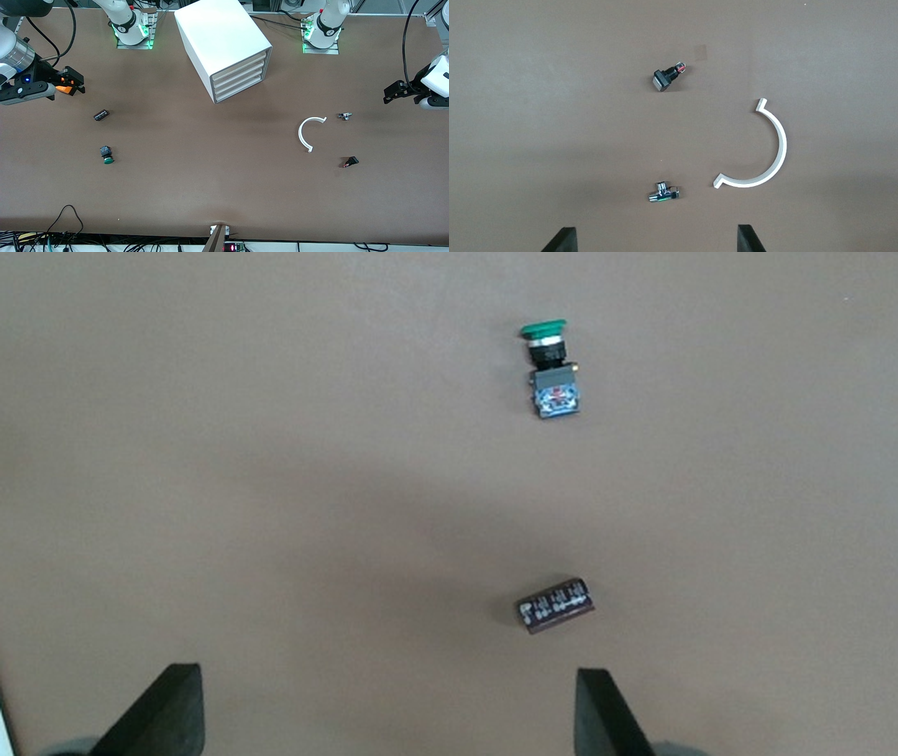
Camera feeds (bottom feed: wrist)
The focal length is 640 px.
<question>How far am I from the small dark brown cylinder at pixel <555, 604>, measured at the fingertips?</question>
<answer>approx. 0.411 meters</answer>
